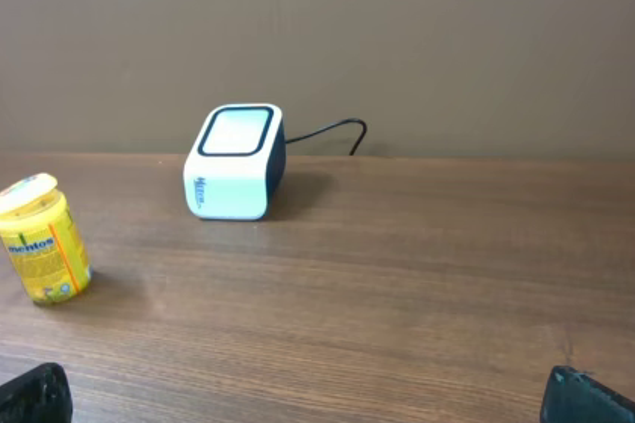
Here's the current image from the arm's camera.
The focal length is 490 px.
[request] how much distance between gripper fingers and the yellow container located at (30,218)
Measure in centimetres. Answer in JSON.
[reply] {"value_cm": 36.0}
